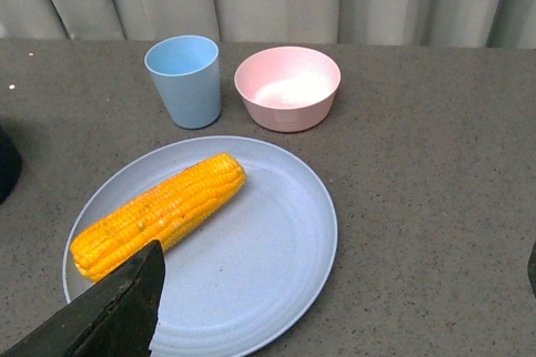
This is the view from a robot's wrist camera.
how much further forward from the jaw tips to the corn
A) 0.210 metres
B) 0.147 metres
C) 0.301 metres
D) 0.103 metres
A) 0.210 metres
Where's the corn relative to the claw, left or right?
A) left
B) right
A) left
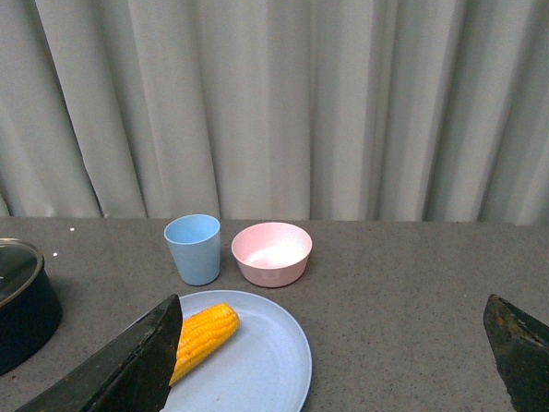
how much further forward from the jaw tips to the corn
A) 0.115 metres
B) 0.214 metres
B) 0.214 metres
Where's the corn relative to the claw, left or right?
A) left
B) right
A) left
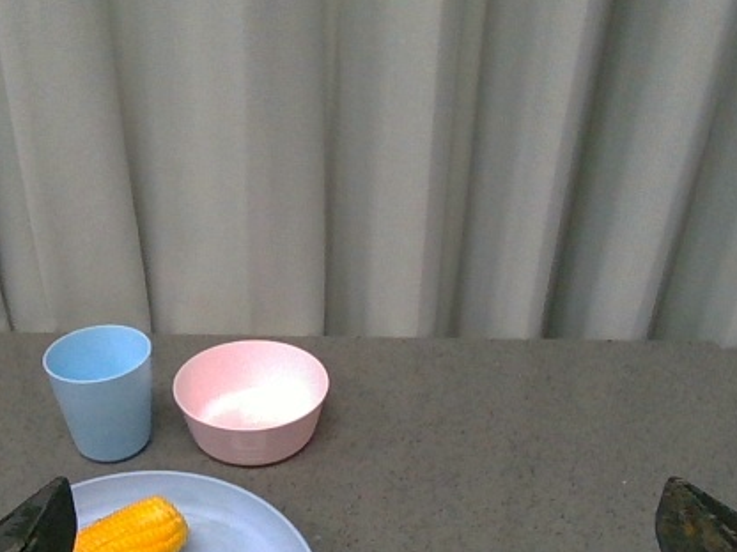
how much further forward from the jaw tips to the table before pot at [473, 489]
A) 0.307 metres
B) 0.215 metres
A) 0.307 metres
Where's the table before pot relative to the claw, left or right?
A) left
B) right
B) right
